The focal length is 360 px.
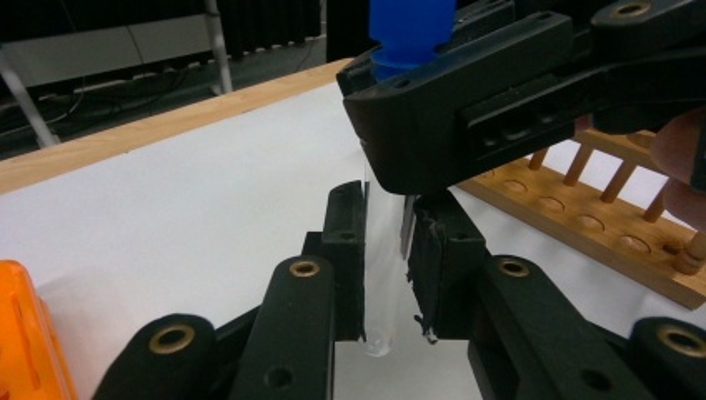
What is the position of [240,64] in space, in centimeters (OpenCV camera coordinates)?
(-66.7, -80.7, 213.3)

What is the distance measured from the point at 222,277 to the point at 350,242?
0.185 m

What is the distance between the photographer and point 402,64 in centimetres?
6.6

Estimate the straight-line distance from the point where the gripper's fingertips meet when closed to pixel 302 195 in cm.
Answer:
19.6

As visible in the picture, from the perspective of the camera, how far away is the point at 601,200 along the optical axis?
293mm

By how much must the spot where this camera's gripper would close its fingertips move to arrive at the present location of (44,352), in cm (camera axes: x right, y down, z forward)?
(-13.8, 5.5, 3.5)

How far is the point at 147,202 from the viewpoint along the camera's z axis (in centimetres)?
28.7

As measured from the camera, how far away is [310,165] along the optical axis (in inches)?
13.22

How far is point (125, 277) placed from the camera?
0.759ft

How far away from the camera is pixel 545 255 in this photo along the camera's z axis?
26.3 cm

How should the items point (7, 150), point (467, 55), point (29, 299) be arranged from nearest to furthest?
point (467, 55) → point (29, 299) → point (7, 150)

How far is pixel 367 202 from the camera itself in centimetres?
8.2

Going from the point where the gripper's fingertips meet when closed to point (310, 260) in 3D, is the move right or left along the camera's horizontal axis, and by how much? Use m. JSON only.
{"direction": "left", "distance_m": 0.018}

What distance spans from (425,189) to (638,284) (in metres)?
0.255

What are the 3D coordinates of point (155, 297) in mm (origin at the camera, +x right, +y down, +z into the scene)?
(-122, 60, 222)

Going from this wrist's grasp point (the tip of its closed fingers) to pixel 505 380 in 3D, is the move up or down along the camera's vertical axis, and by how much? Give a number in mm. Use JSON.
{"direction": "down", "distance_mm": 25}

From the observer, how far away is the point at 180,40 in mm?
1543

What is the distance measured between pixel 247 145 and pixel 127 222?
0.130 metres

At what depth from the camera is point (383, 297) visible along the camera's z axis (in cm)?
9.4

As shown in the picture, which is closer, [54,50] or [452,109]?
[452,109]

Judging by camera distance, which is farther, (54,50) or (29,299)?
(54,50)

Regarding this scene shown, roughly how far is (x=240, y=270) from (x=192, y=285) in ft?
0.100

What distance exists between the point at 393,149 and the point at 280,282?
0.111 ft

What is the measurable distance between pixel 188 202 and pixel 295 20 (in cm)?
236.3

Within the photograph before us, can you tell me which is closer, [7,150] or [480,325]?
[480,325]

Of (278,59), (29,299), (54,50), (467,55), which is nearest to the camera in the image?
(467,55)

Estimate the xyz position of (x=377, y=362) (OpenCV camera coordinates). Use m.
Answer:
(0.013, 0.088, 0.197)
